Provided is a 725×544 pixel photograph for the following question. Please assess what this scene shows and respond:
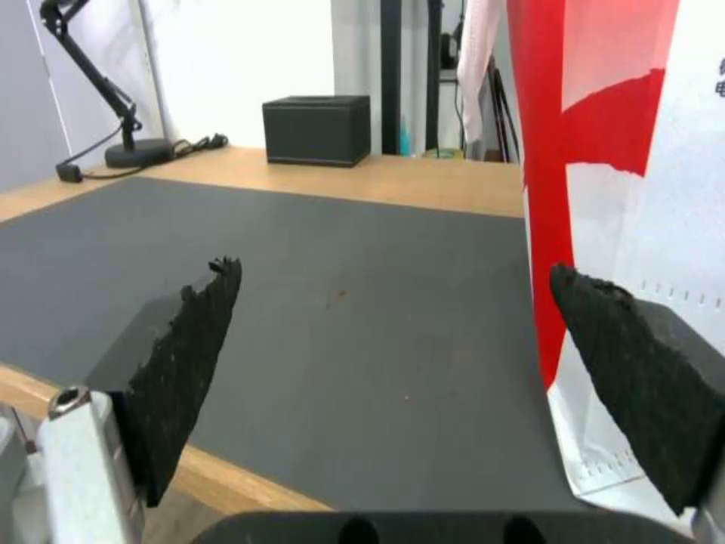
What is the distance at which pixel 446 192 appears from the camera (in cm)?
61.9

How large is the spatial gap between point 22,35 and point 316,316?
1.235 metres

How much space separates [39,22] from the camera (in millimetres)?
1047

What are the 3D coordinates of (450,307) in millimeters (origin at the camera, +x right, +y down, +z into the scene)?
(82, 24, 361)

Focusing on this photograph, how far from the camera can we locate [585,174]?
0.182 metres

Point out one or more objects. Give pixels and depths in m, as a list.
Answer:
- bag [643, 188]: 0.165 m
- black box [317, 129]: 0.750 m

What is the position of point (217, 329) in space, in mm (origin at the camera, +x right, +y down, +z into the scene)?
(-45, 12, 111)

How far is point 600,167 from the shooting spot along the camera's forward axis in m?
0.176

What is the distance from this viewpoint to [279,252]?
0.468 m

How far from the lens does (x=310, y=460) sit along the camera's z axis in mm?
238

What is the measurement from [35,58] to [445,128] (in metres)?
1.538

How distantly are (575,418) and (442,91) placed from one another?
1746 millimetres

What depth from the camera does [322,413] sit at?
0.877 feet

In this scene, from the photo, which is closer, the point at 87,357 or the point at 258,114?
the point at 87,357

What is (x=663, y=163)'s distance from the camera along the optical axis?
0.519 feet

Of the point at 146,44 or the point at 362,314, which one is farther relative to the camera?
the point at 146,44

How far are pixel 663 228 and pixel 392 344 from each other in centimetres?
20.3

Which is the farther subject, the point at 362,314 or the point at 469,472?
the point at 362,314
